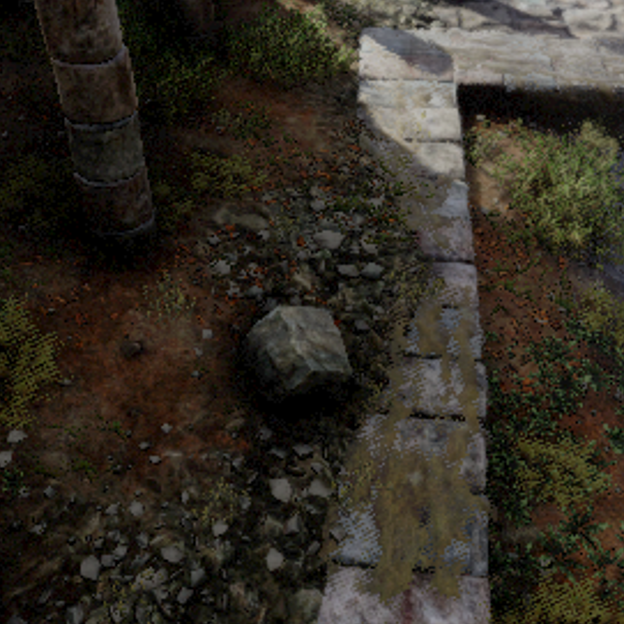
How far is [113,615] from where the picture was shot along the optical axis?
457cm

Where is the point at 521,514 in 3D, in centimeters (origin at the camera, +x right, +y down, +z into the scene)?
(159, 152, 551)

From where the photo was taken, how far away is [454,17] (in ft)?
36.6

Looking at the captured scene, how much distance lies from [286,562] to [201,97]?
5308mm

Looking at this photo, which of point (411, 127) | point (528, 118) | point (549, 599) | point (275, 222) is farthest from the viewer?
point (528, 118)

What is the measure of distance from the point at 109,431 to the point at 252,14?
6777 mm

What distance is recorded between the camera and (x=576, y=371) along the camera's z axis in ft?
21.5

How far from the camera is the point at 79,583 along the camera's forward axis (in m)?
4.68

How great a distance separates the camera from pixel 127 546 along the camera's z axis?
487cm

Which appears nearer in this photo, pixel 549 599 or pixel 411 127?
pixel 549 599

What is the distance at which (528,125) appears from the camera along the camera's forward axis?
370 inches

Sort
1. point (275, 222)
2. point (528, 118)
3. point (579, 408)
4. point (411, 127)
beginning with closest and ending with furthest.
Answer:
point (579, 408) < point (275, 222) < point (411, 127) < point (528, 118)

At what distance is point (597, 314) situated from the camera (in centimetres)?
701

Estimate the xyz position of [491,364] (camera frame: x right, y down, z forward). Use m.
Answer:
(1.61, 0.47, 6.52)

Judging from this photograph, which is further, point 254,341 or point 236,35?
point 236,35

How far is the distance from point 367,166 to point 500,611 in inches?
192

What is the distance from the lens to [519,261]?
7564 mm

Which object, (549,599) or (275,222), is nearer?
(549,599)

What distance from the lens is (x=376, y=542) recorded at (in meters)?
5.17

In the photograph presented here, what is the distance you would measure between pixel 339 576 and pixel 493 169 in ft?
17.1

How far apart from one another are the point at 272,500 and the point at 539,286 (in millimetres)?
3641

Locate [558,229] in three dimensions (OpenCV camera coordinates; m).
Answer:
(2.65, -0.89, 7.79)

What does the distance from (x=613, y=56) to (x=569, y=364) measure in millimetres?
5257
